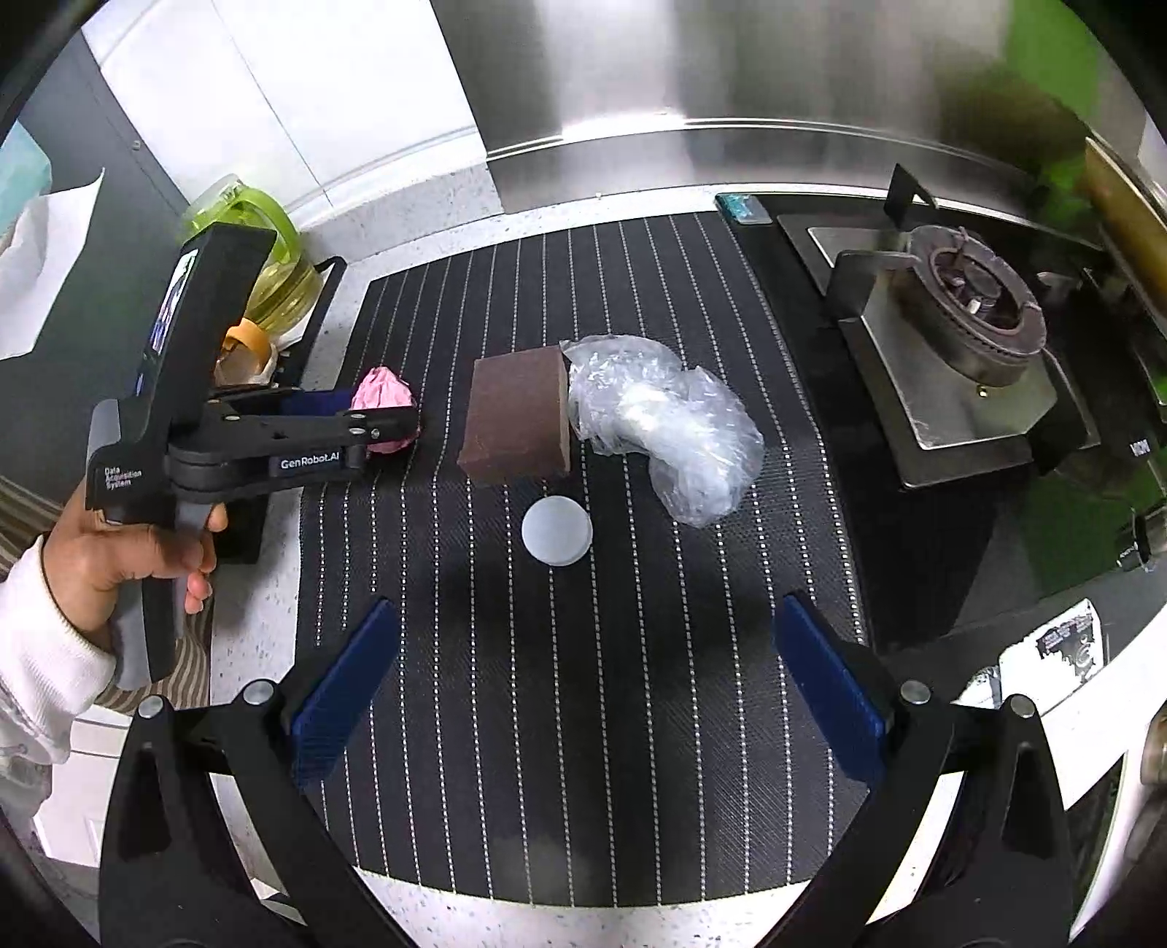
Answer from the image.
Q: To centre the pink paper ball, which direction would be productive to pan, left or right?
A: Left
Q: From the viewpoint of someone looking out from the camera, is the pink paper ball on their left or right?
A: Left
